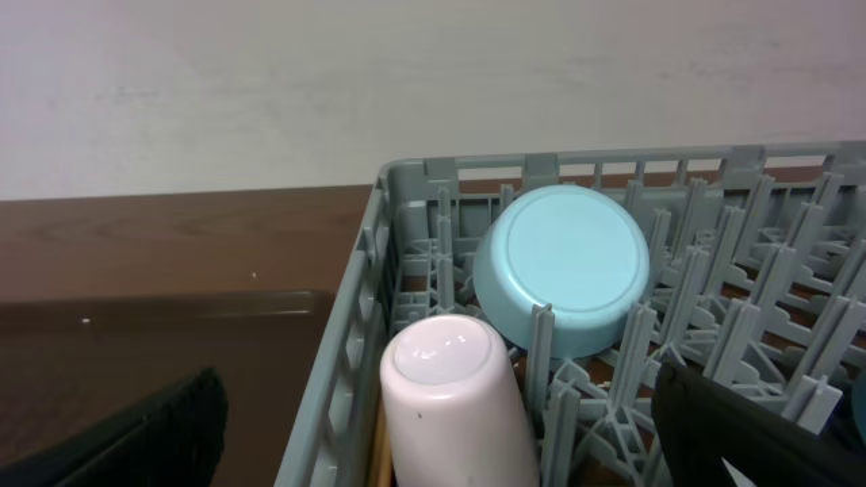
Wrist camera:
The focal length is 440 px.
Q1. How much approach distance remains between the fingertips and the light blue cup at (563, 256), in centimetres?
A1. 17 centimetres

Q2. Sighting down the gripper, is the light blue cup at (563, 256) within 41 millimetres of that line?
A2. no

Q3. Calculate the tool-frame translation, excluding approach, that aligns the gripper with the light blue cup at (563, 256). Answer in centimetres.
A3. 8 centimetres right; 5 centimetres down

